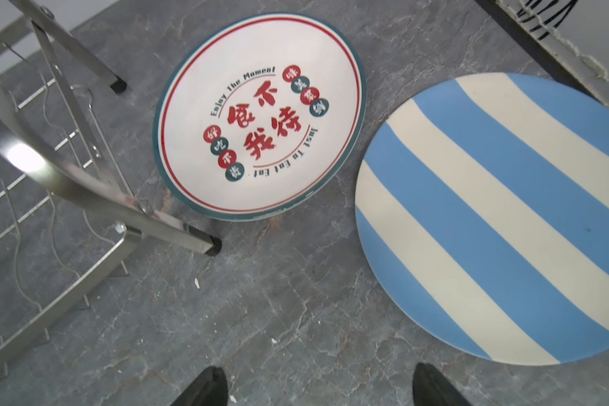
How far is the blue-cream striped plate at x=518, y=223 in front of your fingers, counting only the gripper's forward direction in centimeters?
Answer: 11.0 cm forward.
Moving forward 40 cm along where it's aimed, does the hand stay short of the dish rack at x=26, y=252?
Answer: No
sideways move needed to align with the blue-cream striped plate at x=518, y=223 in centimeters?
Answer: I'd say 14.5 cm right.
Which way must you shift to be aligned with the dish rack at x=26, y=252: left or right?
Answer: Should be left.
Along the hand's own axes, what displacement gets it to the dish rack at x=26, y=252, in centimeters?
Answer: The gripper should go 29.5 cm left, 6.1 cm down and 17.6 cm forward.
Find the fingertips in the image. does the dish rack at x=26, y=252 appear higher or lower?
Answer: In the image, the dish rack at x=26, y=252 appears higher than the fingertips.
